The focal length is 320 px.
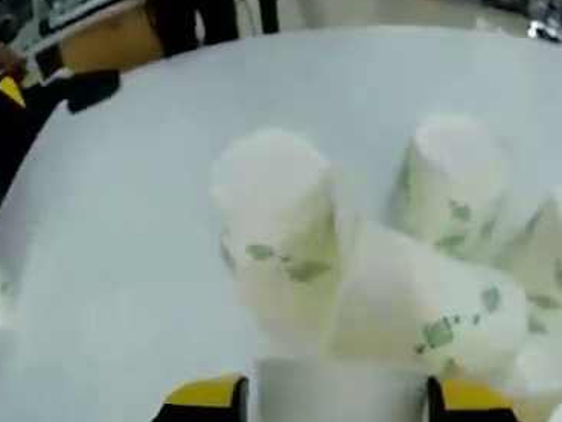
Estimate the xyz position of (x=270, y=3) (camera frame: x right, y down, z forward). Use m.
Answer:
(-0.039, -0.414, 0.552)

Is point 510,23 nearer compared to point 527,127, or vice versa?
point 527,127

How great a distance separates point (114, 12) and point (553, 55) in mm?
1831

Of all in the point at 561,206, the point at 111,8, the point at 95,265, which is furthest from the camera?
the point at 111,8

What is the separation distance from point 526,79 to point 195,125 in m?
0.46

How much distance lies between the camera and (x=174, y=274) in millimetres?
205

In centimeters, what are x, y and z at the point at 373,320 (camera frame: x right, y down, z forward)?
(3.3, 4.0, 10.9)

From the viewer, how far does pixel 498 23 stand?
2941 mm

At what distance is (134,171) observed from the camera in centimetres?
28.4

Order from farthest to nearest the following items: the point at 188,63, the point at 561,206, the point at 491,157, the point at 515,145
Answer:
the point at 188,63, the point at 515,145, the point at 491,157, the point at 561,206

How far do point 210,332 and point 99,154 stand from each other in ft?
0.83

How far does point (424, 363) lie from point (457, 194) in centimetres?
7.5

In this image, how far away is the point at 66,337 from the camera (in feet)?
0.60

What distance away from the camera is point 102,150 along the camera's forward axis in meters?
0.32

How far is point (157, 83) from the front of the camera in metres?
0.41

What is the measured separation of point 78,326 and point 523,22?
216.15 inches

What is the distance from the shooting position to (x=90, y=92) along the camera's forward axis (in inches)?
16.35

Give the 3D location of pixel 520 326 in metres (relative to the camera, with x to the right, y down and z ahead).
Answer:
(0.100, 0.048, 0.103)

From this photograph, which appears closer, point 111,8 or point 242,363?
point 242,363

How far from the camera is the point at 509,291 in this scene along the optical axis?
0.371ft

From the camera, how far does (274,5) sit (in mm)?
556

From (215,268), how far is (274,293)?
64 mm

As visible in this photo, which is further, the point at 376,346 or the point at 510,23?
the point at 510,23
